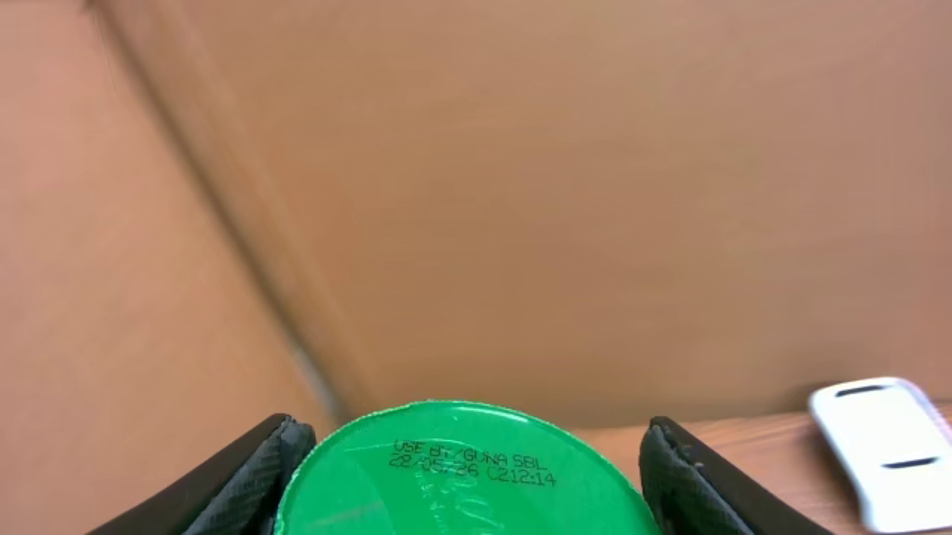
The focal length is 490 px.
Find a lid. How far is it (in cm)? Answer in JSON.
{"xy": [441, 467], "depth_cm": 8.0}
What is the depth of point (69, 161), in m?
0.456
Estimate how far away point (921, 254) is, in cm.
48.0
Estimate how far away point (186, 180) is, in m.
0.562
